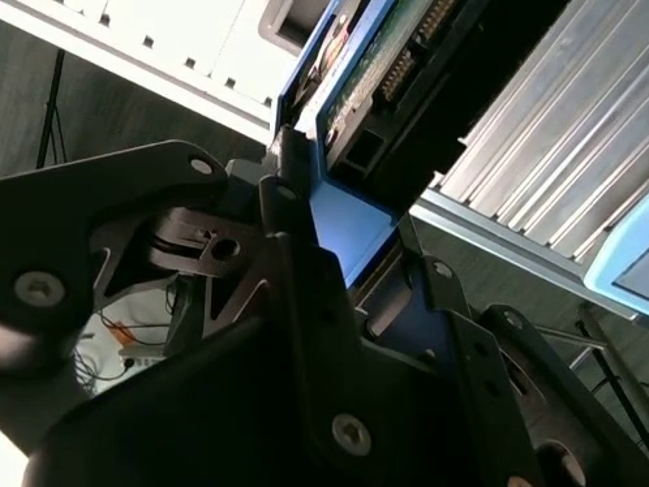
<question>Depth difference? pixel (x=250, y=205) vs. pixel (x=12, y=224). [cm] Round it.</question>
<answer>4 cm</answer>
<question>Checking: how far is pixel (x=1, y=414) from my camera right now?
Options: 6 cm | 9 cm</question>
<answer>6 cm</answer>
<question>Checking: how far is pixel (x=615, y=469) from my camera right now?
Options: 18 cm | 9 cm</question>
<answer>9 cm</answer>
